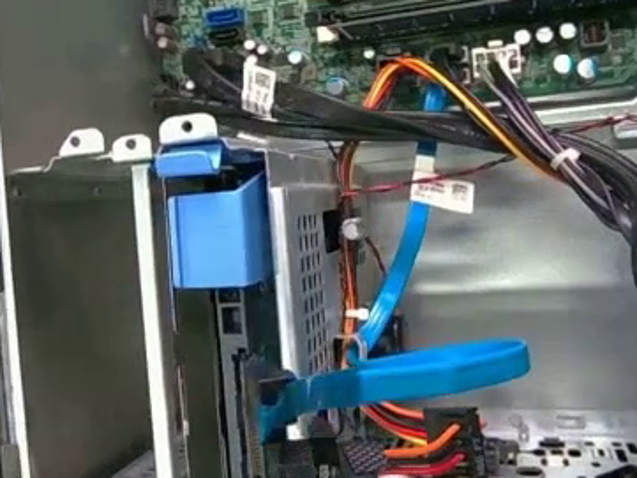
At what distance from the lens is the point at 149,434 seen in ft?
1.027

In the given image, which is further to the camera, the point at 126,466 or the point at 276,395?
the point at 126,466

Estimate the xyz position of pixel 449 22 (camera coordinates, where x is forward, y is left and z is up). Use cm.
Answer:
(29.5, -5.5, 9.2)

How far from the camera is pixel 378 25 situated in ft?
0.972

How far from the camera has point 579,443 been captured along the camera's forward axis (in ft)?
1.021

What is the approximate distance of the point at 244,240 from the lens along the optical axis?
190mm

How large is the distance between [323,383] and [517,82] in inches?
7.79

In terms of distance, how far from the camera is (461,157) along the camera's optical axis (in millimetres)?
286

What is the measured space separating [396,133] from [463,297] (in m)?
0.105

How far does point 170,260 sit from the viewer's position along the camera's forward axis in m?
0.201

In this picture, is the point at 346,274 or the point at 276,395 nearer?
the point at 276,395

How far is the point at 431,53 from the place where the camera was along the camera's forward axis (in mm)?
286

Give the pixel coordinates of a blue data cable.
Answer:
(410,378)

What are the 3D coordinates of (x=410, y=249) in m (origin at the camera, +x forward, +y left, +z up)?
(0.266, -0.034, -0.004)

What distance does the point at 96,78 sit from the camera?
0.897 feet

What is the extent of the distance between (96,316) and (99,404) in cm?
3.4

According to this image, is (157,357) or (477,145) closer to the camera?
(157,357)
